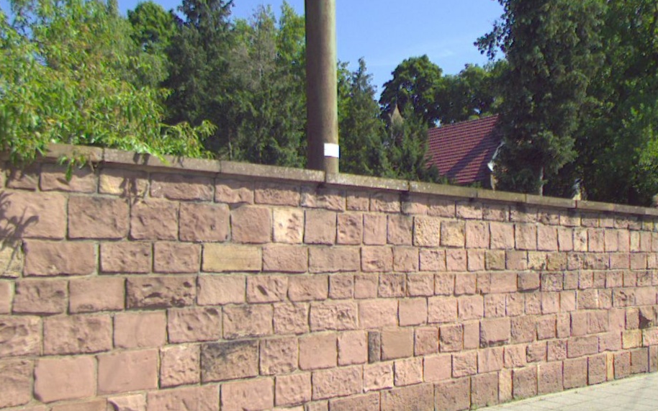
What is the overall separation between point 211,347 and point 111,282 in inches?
31.5

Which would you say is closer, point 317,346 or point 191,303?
point 191,303

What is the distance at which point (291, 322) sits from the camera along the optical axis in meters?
5.08

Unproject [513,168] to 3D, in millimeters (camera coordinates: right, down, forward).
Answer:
(4685, -893, 18251)

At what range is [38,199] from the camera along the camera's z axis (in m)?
3.99

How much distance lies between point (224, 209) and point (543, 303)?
3.84 meters

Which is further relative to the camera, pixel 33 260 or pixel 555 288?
pixel 555 288

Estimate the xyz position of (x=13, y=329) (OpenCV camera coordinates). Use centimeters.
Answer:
(-171, 65, 385)

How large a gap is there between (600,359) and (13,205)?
6.31 metres

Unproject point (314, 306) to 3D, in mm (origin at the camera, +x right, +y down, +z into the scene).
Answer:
(-109, 717, 5223)

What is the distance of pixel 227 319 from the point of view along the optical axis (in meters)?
4.73

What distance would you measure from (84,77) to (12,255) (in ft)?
7.20

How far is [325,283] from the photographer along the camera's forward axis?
5.29 metres

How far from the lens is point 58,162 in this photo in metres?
4.07

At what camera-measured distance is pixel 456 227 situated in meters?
6.34

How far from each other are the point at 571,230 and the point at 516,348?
152 centimetres

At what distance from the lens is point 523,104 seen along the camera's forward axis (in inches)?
712

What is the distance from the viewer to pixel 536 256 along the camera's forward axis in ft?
23.3

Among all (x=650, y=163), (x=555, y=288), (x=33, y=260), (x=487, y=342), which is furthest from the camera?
(x=650, y=163)

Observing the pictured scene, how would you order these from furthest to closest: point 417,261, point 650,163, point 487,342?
point 650,163 → point 487,342 → point 417,261

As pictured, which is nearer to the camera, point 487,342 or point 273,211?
point 273,211

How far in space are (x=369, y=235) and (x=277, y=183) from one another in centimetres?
96

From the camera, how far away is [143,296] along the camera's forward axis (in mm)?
4324
